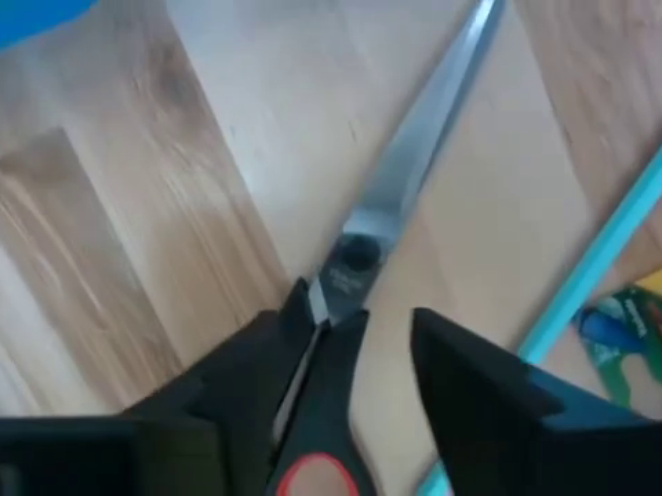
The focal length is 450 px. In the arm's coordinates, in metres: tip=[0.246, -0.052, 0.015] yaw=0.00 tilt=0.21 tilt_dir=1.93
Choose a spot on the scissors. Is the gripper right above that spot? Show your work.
Scissors: at (357, 262)
Going straight down, the gripper lands at: (344, 303)
Offset right in the picture ≈ 0.004 m
Offset up in the picture ≈ 0.012 m
Picture right, in the arm's axes = (cos(yaw), sin(yaw)) = (cos(0.00), sin(0.00)) = (1.000, 0.000)
Picture up, in the arm's axes = (-sin(yaw), cos(yaw)) = (0.000, 1.000)
Move = offset right * picture right + offset up * picture up = 0.004 * (1.000, 0.000) + 0.012 * (0.000, 1.000) = (0.004, 0.012) m
Goal = tip + move = (0.246, -0.052) + (0.004, 0.012) = (0.250, -0.040) m
Distance to move = sqrt(0.004^2 + 0.012^2) = 0.013 m
Lined up (within 0.02 m)? 0.013 < 0.02, so yes
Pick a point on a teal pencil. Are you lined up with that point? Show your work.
Teal pencil: at (626, 219)
Going straight down, the gripper lands at: (344, 303)
Offset right in the picture ≈ 0.080 m
Offset up in the picture ≈ 0.025 m
Picture right, in the arm's axes = (cos(yaw), sin(yaw)) = (cos(0.00), sin(0.00)) = (1.000, 0.000)
Picture up, in the arm's axes = (-sin(yaw), cos(yaw)) = (0.000, 1.000)
Move = offset right * picture right + offset up * picture up = 0.080 * (1.000, 0.000) + 0.025 * (0.000, 1.000) = (0.080, 0.025) m
Goal = tip + move = (0.246, -0.052) + (0.080, 0.025) = (0.326, -0.027) m
Distance to move = sqrt(0.080^2 + 0.025^2) = 0.084 m
Lined up (within 0.02 m)? 0.084 >= 0.02, so no
